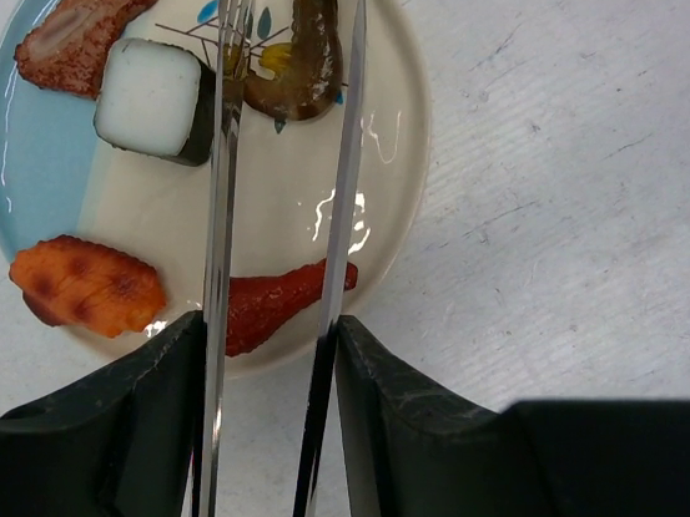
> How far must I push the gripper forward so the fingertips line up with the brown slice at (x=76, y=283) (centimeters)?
4.6 centimeters
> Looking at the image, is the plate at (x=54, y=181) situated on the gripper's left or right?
left
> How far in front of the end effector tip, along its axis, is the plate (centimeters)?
9.8 centimeters
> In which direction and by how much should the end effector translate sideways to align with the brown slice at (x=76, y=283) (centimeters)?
left: 8.5 centimeters
